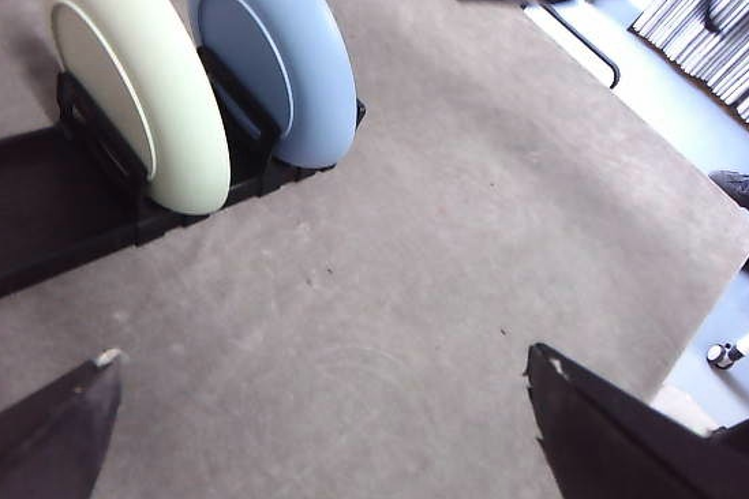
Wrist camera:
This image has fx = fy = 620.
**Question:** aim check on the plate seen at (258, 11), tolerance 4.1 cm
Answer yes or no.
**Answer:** No

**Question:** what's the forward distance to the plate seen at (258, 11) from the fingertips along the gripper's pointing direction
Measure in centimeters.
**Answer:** About 33.3 cm, forward only.

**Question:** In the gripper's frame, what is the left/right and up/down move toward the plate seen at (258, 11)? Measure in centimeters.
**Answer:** It's 4.6 cm left and 5.5 cm up in the gripper's frame.

